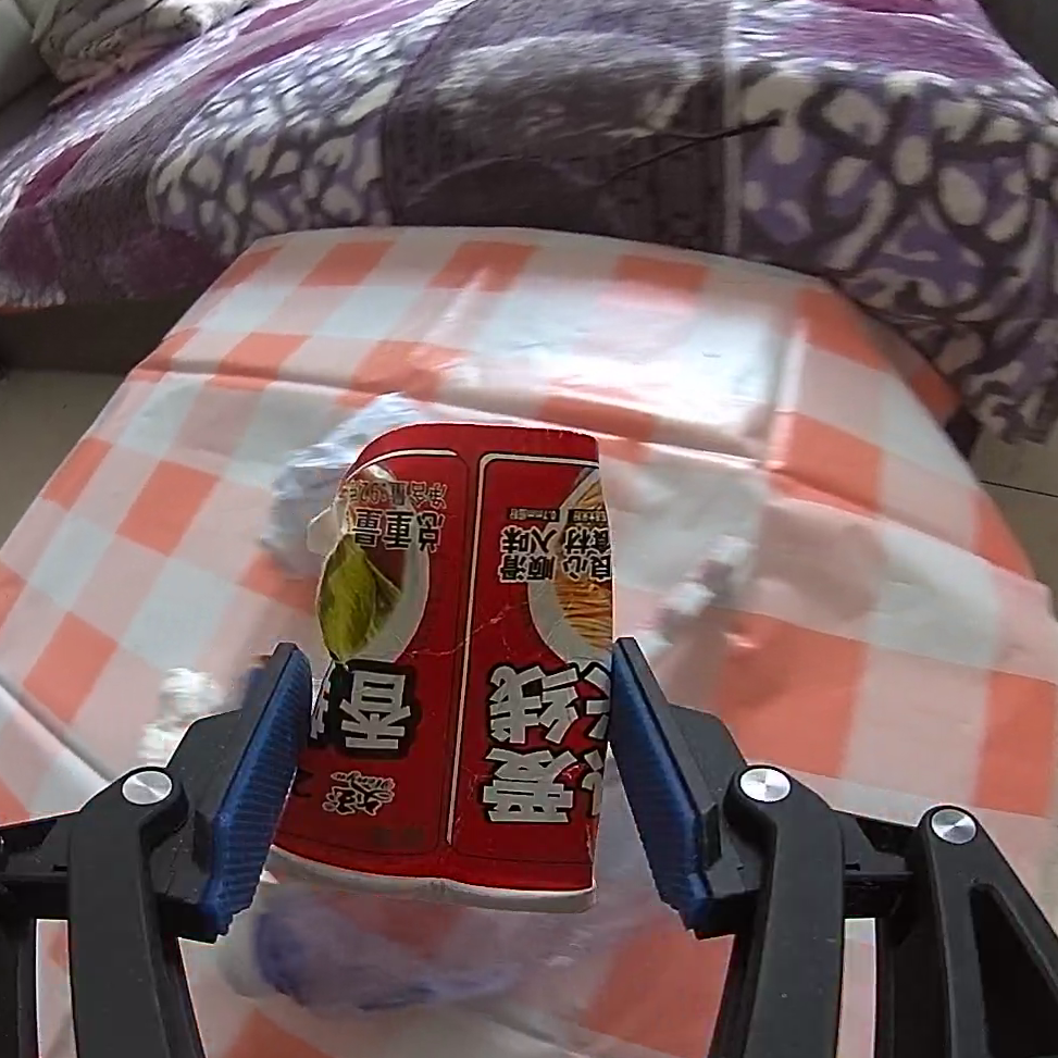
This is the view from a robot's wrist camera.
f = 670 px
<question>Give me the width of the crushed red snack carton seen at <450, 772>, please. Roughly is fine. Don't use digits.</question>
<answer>five centimetres</answer>
